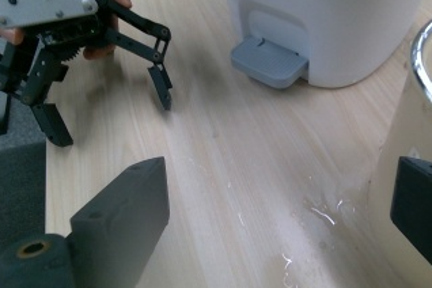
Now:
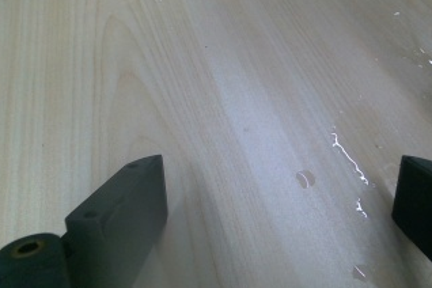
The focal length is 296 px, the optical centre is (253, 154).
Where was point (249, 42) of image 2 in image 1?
[216, 202]
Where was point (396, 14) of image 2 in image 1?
[313, 174]
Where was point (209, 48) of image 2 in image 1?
[191, 208]
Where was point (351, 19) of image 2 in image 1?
[283, 180]
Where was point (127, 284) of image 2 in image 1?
on the gripper
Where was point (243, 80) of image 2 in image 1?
[210, 234]
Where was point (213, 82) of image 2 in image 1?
[192, 236]
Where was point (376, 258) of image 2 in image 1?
out of view
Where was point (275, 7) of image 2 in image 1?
[234, 171]
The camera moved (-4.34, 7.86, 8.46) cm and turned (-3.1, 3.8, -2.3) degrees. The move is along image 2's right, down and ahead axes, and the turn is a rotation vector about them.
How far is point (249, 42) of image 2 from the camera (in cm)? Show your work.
Match in image 1: (216, 202)
Lens distortion: small
Corrected for the turn = (216, 202) rotated by (3.1, -3.8, 2.3) degrees = (195, 184)
Disparity in y = 184 - 42 = 142 px
Pixels from centre = 184 - 154 = 30 px
Depth = (focal length × move down - pixels from centre × move ahead) / disparity = (296 × 7.86 - 30 × 8.46) / 142 = (2326.56 - 253.8) / 142 = 2072.76 / 142 = 14.6 cm
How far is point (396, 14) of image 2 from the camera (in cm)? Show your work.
Match in image 1: (313, 174)
Lens distortion: small
Corrected for the turn = (313, 174) rotated by (3.1, -3.8, 2.3) degrees = (292, 160)
Disparity in y = 160 - 14 = 146 px
Pixels from centre = 160 - 154 = 6 px
Depth = (focal length × move down - pixels from centre × move ahead) / disparity = (296 × 7.86 - 6 × 8.46) / 146 = (2326.56 - 50.76) / 146 = 2275.8 / 146 = 15.6 cm
